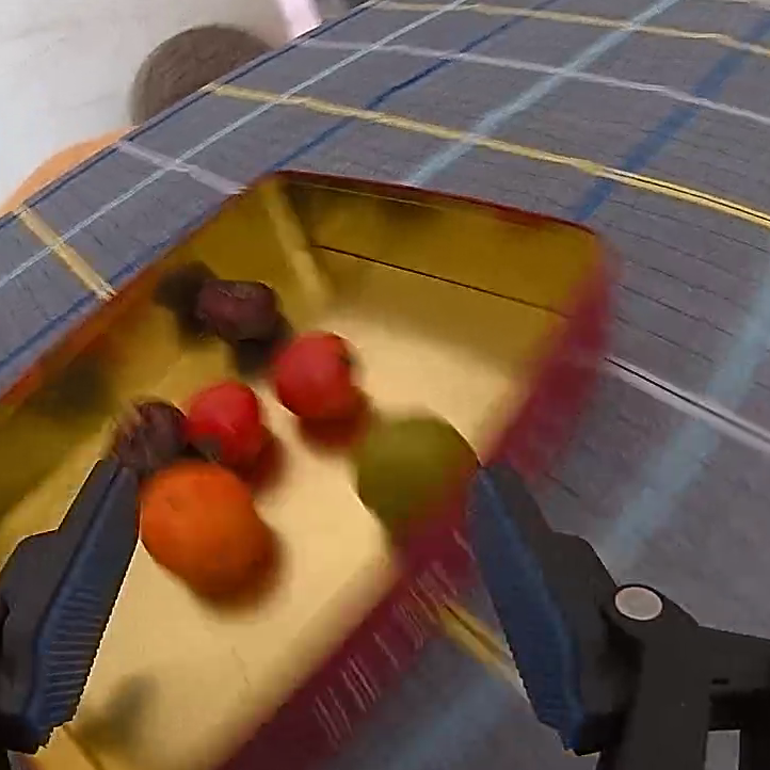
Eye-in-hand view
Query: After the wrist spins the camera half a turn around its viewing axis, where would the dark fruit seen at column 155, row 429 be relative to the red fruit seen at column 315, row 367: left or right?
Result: right
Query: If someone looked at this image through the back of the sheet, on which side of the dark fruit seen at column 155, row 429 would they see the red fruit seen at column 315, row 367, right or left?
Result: left
